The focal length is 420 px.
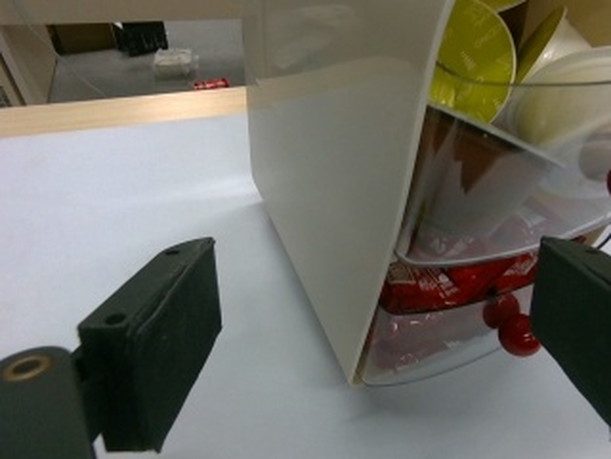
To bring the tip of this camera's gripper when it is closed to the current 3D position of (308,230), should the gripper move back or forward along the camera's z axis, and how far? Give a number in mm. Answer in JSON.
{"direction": "forward", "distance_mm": 75}

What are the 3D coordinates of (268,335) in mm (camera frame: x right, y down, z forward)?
(-19, 56, 222)

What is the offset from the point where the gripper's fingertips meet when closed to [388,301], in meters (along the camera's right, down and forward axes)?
(0.009, 0.017, 0.029)

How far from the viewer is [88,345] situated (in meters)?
0.067

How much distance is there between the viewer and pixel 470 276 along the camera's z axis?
0.559 feet

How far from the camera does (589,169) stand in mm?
112

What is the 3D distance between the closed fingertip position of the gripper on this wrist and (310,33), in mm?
76

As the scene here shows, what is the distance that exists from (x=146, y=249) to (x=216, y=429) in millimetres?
122

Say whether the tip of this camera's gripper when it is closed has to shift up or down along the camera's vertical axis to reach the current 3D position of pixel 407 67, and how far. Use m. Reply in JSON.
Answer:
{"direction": "up", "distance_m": 0.042}

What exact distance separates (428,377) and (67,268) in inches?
8.32

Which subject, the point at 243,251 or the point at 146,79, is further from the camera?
the point at 146,79

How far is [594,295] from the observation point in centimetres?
7.2

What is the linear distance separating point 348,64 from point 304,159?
60mm

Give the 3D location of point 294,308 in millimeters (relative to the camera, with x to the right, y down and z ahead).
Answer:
(-5, 44, 234)

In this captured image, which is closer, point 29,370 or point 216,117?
point 29,370

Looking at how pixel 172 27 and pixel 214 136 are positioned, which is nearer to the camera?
pixel 214 136

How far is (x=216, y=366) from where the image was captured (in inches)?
8.26

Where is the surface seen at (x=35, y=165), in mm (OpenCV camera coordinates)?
(-195, -46, 318)

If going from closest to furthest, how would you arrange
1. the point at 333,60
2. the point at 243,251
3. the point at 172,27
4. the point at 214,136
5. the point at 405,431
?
the point at 333,60 < the point at 405,431 < the point at 243,251 < the point at 214,136 < the point at 172,27

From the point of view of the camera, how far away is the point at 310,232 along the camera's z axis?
0.185 metres

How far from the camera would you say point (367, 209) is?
12.4cm

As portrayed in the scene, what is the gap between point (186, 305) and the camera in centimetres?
8.5

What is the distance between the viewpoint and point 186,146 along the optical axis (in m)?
0.343

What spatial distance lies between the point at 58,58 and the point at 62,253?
202.2 cm

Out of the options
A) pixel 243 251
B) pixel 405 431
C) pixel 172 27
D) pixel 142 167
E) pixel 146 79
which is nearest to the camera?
pixel 405 431

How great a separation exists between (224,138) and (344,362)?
0.233 metres

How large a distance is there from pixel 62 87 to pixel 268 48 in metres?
1.896
